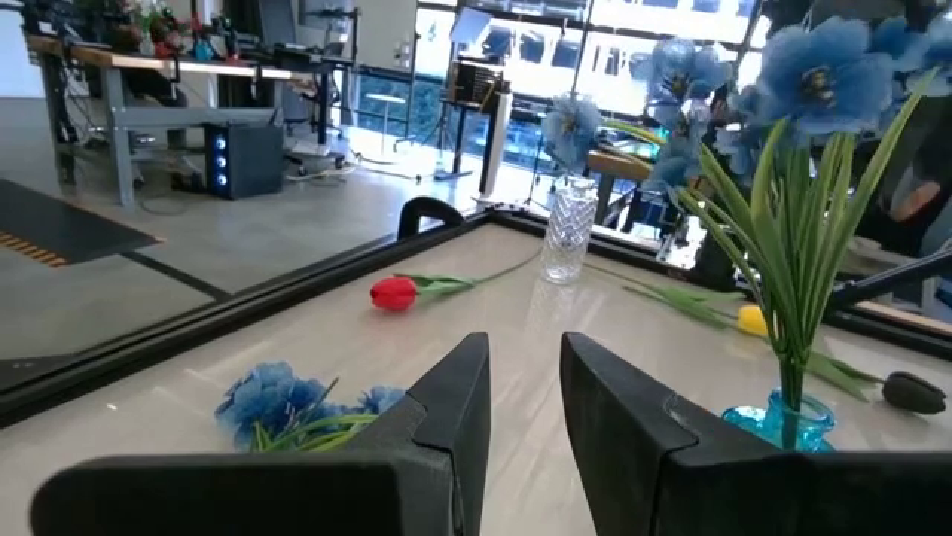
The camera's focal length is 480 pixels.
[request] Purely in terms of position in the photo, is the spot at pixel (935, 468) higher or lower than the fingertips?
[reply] Lower
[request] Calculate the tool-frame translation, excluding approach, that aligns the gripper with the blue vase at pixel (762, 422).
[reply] 15 centimetres right and 11 centimetres down
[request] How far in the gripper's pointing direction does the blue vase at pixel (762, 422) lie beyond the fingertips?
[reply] About 12 centimetres
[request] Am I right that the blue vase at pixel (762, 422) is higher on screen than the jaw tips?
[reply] No
